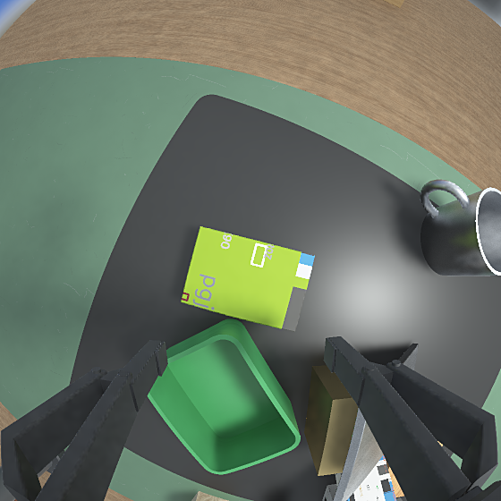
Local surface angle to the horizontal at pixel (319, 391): 90°
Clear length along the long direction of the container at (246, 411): 4.4 inches
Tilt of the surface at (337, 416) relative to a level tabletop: 0°
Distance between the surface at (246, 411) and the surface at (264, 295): 4.9 inches
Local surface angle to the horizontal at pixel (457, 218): 90°
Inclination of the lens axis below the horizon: 85°
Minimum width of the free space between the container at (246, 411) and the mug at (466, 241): 7.9 inches
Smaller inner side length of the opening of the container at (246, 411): 3.3 inches
